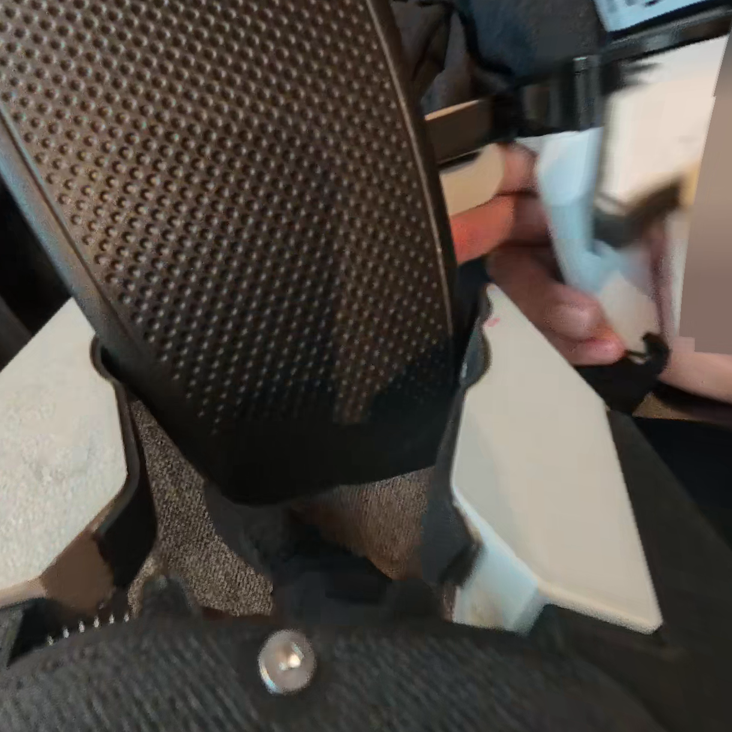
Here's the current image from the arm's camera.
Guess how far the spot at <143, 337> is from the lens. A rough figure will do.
about 4 inches
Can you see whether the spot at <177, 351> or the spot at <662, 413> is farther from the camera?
the spot at <662, 413>
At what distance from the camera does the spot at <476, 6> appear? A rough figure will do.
about 13 inches
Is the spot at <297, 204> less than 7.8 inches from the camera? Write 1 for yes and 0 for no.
1
